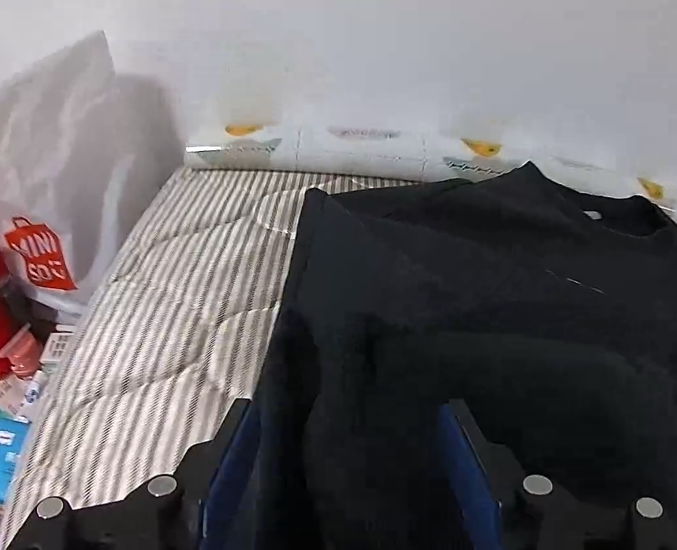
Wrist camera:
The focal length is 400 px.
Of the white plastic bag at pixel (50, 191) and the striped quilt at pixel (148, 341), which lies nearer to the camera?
the striped quilt
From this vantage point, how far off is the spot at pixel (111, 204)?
about 14.9 inches
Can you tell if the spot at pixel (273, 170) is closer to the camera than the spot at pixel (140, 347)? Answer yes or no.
no
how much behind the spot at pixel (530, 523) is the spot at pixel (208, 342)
about 6.9 inches
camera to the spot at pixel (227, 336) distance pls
about 9.5 inches
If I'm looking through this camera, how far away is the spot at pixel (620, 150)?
about 15.3 inches
